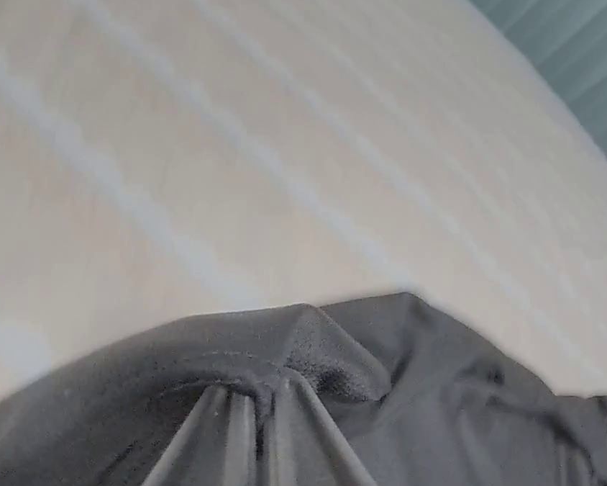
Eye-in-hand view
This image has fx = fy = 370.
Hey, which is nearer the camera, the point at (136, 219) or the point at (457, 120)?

the point at (136, 219)

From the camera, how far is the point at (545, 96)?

82.6 centimetres

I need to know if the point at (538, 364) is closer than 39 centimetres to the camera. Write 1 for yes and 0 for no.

1

